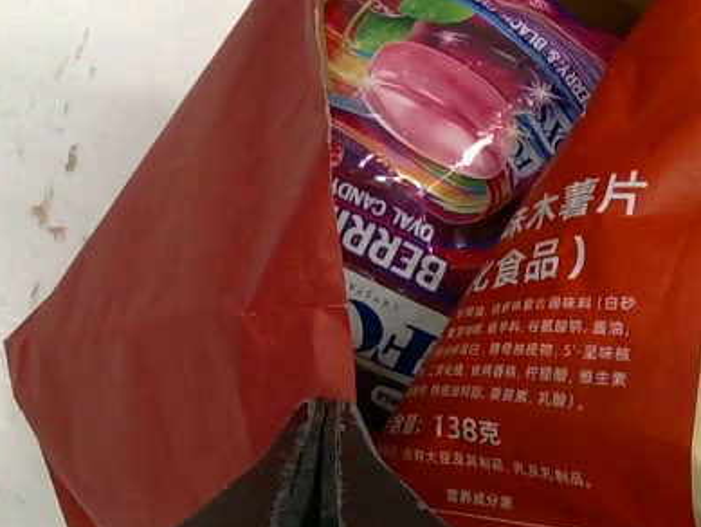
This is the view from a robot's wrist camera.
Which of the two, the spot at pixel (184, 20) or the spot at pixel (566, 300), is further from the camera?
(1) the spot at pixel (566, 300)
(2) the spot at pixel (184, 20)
2
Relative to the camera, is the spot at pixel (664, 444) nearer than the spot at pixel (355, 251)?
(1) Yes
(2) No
1
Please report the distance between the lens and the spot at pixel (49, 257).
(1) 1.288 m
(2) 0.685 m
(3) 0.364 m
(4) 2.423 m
3
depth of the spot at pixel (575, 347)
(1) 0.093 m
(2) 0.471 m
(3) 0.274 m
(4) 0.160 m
4
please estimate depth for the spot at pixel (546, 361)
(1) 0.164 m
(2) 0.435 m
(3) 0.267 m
1
